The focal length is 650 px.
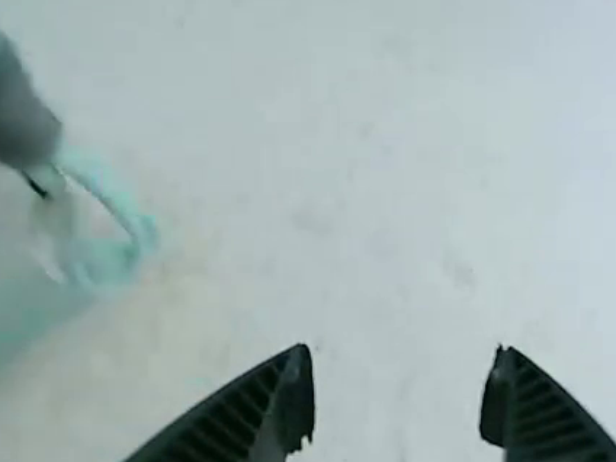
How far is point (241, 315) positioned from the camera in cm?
33.9

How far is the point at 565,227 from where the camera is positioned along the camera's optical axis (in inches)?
14.77

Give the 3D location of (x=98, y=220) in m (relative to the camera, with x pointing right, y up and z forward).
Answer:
(-0.109, 0.005, 0.354)

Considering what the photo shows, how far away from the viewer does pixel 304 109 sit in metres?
0.389

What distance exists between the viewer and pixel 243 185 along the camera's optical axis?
1.205ft

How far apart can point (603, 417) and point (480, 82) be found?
21.2cm

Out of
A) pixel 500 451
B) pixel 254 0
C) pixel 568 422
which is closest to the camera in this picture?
pixel 568 422

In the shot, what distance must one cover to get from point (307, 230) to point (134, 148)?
0.341ft

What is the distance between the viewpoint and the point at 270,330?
1.107ft

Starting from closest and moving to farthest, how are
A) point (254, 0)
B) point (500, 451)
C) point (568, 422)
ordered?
point (568, 422) → point (500, 451) → point (254, 0)

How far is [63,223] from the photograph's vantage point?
1.086 ft

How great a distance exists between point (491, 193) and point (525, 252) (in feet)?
0.130

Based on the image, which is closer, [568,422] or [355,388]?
[568,422]

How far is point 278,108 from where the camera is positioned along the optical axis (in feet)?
1.273

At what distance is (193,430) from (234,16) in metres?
0.345

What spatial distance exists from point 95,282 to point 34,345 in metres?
0.040

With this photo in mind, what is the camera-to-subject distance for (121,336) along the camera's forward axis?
33.1 centimetres

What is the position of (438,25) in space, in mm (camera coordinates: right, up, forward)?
(83, 131, 421)

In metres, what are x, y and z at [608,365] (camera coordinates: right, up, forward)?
(0.164, -0.074, 0.345)

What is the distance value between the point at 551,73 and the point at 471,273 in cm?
15.2

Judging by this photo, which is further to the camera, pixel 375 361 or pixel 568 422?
pixel 375 361

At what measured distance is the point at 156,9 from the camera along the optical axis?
1.334ft

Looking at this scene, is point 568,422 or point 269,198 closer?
point 568,422
